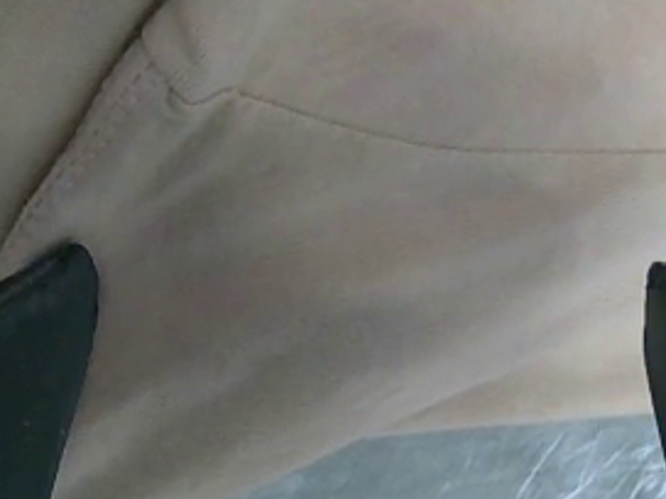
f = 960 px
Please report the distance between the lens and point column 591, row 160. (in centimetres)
Its depth is about 19.0 centimetres.
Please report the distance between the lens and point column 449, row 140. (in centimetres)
Its depth is about 17.3 centimetres.
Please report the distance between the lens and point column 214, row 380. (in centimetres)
Its depth is about 17.3 centimetres.
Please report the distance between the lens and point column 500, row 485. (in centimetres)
Its depth is about 23.4 centimetres.
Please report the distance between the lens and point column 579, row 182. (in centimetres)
Its depth is about 19.1 centimetres.
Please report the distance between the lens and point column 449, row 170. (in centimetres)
Its depth is about 17.6 centimetres.
